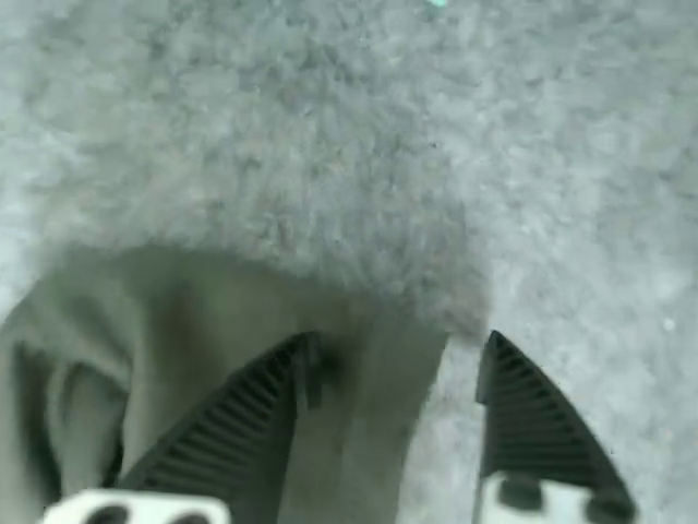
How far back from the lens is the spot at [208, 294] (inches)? 4.7 inches, roughly.
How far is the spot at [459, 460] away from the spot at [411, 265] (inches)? About 2.4 inches, straight-line.
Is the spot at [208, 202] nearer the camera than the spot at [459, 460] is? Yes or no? yes
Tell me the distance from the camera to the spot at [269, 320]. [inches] Around 4.8 inches.
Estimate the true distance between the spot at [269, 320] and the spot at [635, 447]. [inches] Around 4.2 inches, point to point.
